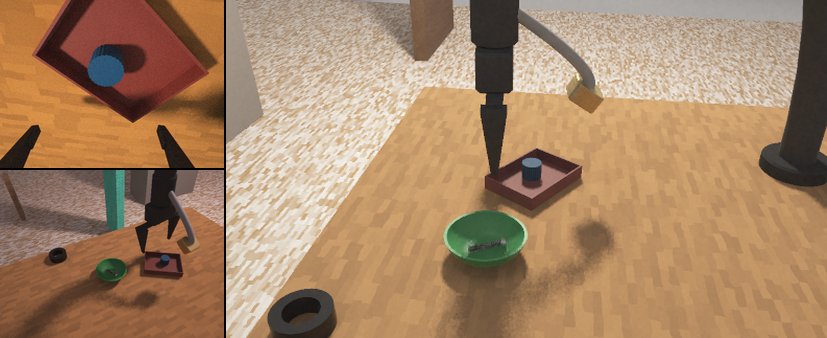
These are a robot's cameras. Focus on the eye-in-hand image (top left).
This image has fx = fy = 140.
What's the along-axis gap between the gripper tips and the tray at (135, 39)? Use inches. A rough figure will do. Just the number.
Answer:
1
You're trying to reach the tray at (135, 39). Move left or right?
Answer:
right
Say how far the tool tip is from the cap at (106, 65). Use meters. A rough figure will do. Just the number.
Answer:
0.05
